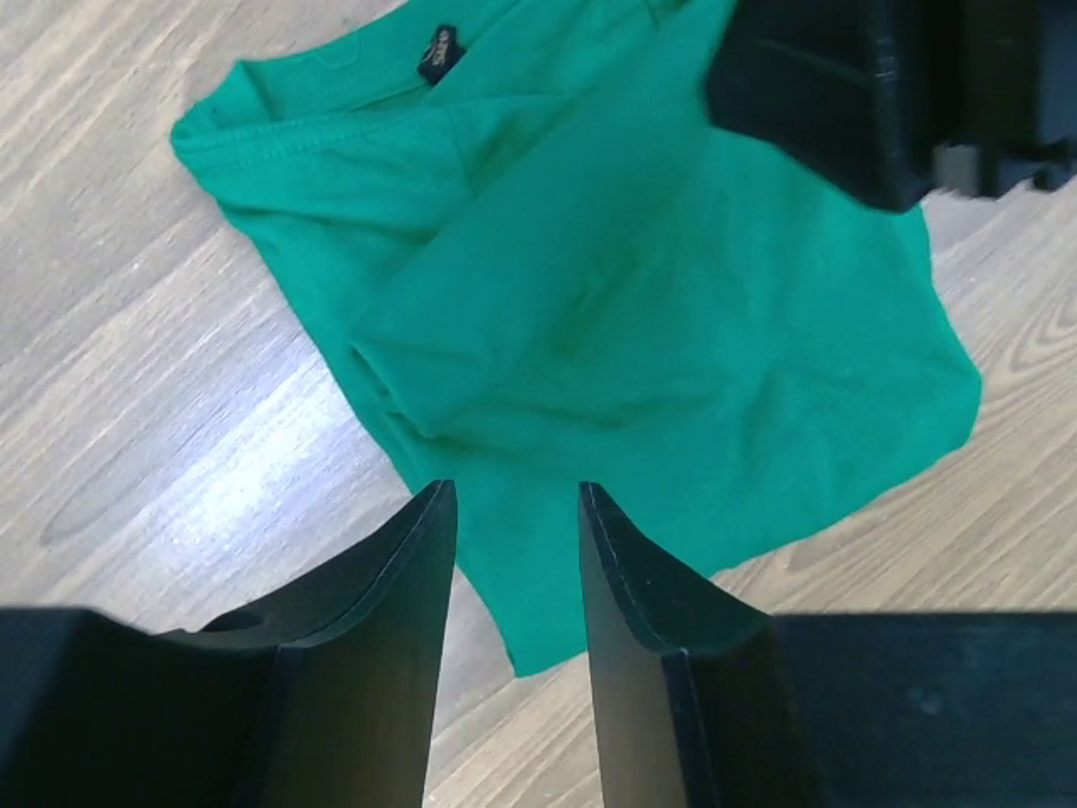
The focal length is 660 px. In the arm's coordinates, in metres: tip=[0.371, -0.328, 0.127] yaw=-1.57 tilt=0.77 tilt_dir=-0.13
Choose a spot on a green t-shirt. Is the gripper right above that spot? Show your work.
Green t-shirt: at (673, 320)
Spot straight below the gripper: (496, 441)
Error right in the picture ≈ 0.064 m
Error up in the picture ≈ 0.042 m
Picture right, in the arm's axes = (cos(yaw), sin(yaw)) = (cos(-1.57), sin(-1.57)) = (0.001, -1.000)
Picture up, in the arm's axes = (-sin(yaw), cos(yaw)) = (1.000, 0.001)
Move = error right * picture right + error up * picture up = 0.064 * (0.001, -1.000) + 0.042 * (1.000, 0.001) = (0.042, -0.064) m
Target = tip + move = (0.371, -0.328) + (0.042, -0.064) = (0.413, -0.392) m
Length of the move = sqrt(0.042^2 + (-0.064)^2) = 0.077 m
Lined up (within 0.02 m)? 0.077 >= 0.02, so no
